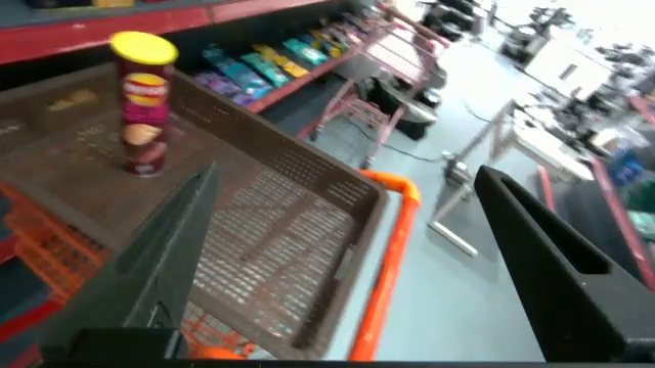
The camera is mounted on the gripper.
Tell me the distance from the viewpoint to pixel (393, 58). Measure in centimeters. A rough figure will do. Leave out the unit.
183
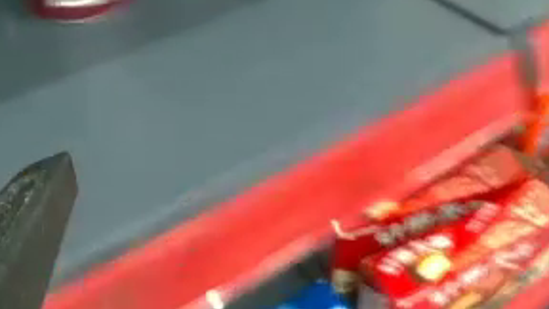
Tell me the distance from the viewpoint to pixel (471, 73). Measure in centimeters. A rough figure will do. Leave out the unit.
36
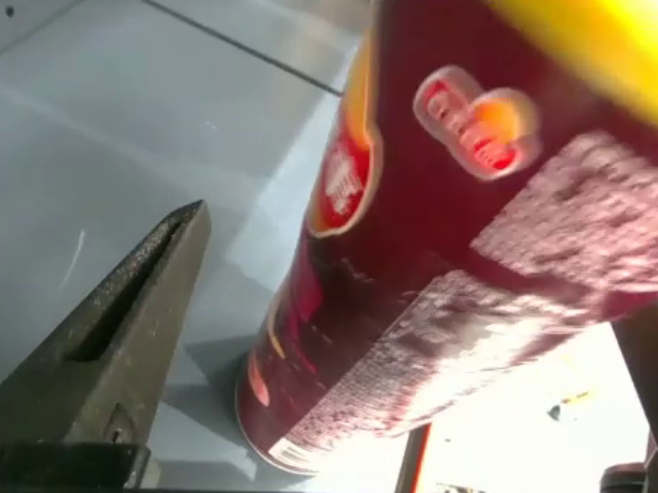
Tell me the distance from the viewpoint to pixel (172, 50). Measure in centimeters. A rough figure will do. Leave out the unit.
31
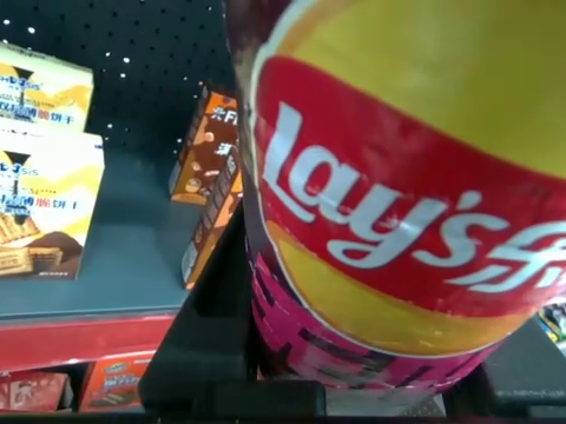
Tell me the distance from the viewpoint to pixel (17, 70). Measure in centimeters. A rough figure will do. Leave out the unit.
37
